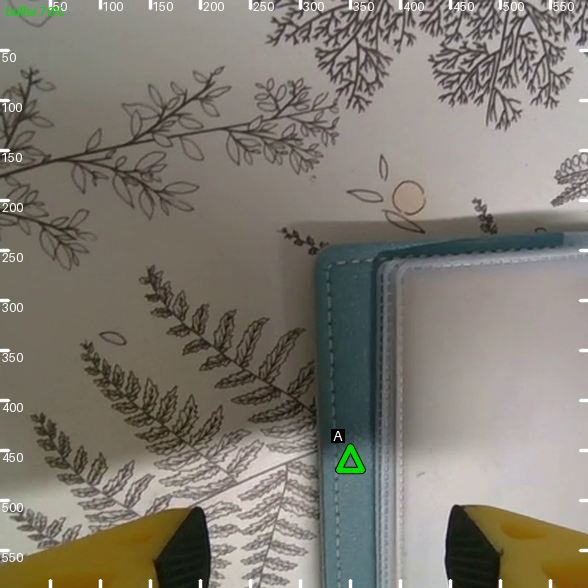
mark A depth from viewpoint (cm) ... 12
